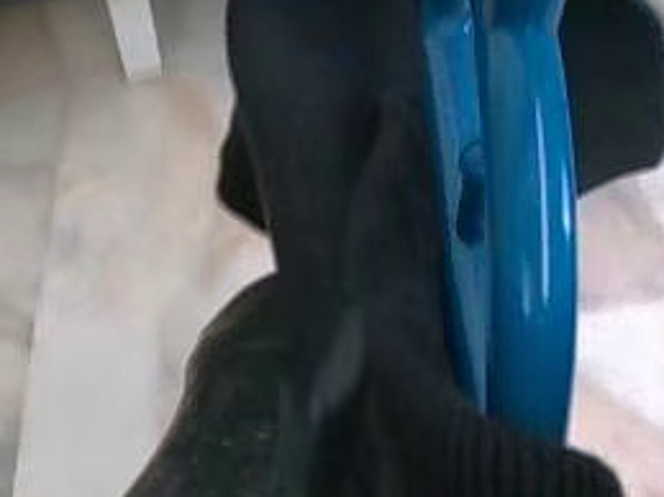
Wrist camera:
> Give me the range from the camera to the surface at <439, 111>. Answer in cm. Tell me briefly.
The surface at <439, 111> appears at a camera distance of 10.9 centimetres.
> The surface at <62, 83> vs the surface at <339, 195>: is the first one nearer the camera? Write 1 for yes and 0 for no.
0
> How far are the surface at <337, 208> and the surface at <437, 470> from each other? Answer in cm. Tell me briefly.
The surface at <437, 470> lies at a distance from the surface at <337, 208> of about 3.8 centimetres.
